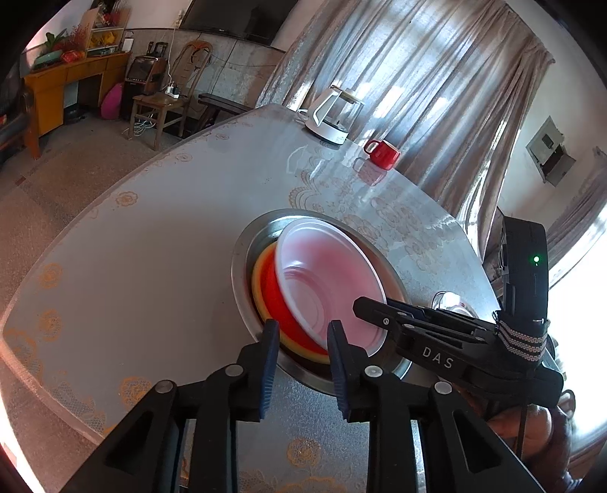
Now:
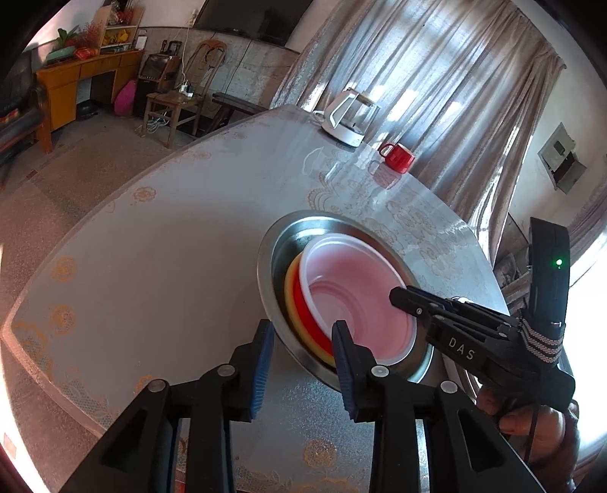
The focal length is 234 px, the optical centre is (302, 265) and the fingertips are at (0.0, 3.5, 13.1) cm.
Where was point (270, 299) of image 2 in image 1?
[244, 300]
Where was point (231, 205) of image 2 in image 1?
[212, 206]
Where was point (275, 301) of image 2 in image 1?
[249, 301]
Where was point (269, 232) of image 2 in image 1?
[245, 231]
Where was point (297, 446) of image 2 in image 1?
[280, 445]
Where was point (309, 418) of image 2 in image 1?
[291, 417]
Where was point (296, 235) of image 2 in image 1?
[272, 235]
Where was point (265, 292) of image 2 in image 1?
[239, 292]
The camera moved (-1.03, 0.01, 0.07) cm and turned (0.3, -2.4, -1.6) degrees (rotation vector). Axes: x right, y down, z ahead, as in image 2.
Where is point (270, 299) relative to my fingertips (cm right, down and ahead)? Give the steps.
Same point in image 1: (244, 300)
Lens distortion: small
Without the rotation = (244, 300) rotated by (-0.3, 2.4, 1.6) degrees = (253, 299)
Disparity in x = 253 − 270 = -17 px
Pixels from centre = 253 − 302 = -49 px
Depth = (focal length × move right − pixels from centre × move ahead) ÷ disparity = (234 × (-1.03) − (-49) × 0.07) ÷ (-17) = (-241.02 − (-3.43)) ÷ (-17) = -237.59 ÷ (-17) = 14.0 cm
Right of the camera = (x − centre x) × depth ÷ focal length = (270 − 302) × 14.0 ÷ 234 = -1.9 cm
Down from the camera = (y − centre y) × depth ÷ focal length = (299 − 265) × 14.0 ÷ 234 = 2.0 cm
From the fingertips = (right, down, depth) − fingertips = (-1.9, 2.0, 14.0) − (0.0, 3.5, 13.1) = (-1.9, -1.5, 0.9) cm
Between the fingers? maybe
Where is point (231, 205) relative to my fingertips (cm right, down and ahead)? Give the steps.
Same point in image 1: (212, 206)
Lens distortion: small
Without the rotation = (212, 206) rotated by (-0.3, 2.4, 1.6) degrees = (225, 206)
Disparity in x = 225 − 231 = -6 px, too small to triangulate
Estimated depth ≈ 24.7 cm
Right of the camera ≈ -7.9 cm
Down from the camera ≈ -6.7 cm
From the fingertips = (right, down, depth) − fingertips = (-7.9, -6.7, 24.7) − (0.0, 3.5, 13.1) = (-7.9, -10.2, 11.6) cm
Between the fingers? no
